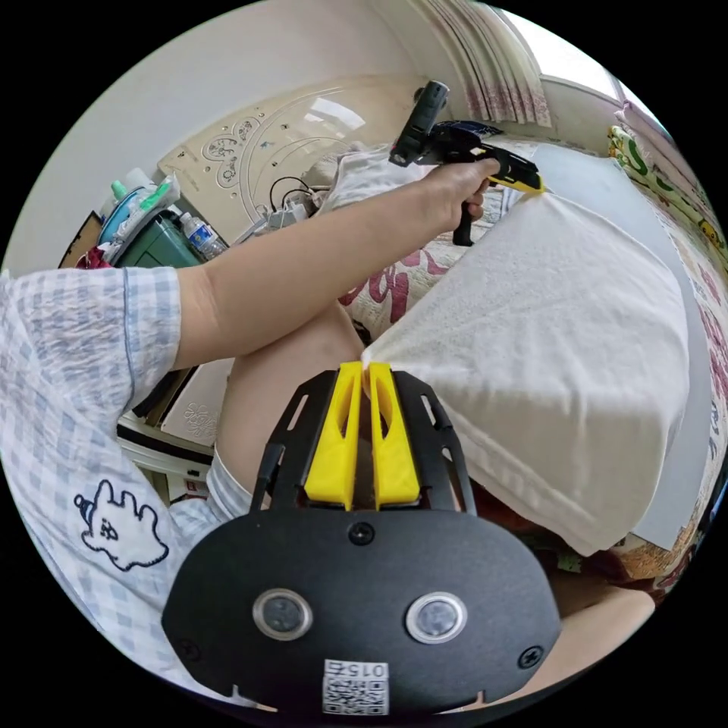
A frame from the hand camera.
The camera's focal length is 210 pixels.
how far away is the spot at pixel x=343, y=533 from the camera in this shot
A) 4.4 centimeters
B) 2.6 centimeters
C) 12.6 centimeters
D) 7.4 centimeters
A
How far is the spot at pixel x=283, y=524 from where the picture was taken?
A) 6.3 centimeters
B) 4.5 centimeters
C) 12.7 centimeters
D) 9.0 centimeters
B
Guess how far the spot at pixel x=406, y=538 is from the lens.
A) 4.2 centimeters
B) 8.3 centimeters
A
Tell me the distance from the viewpoint to the spot at pixel x=413, y=526.
A) 4.4 centimeters
B) 2.3 centimeters
C) 8.6 centimeters
A
What's the depth to the spot at pixel x=390, y=529?
A) 6.7 centimeters
B) 4.4 centimeters
B
